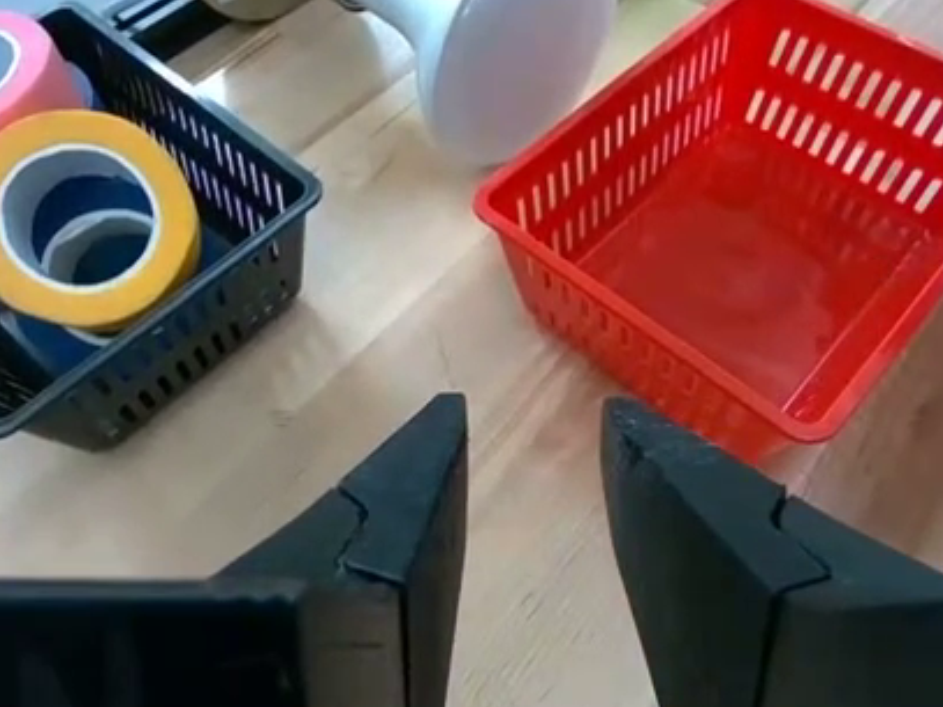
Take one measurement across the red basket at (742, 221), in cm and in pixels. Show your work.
Physical size ~ 11.7 cm
Edge pixels: (618, 79), (928, 311)
Size in pixels = sqrt((928 - 618)**2 + (311 - 79)**2) = 387 px
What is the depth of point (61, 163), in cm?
22.0
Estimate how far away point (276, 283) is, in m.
0.249
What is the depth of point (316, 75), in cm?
34.6
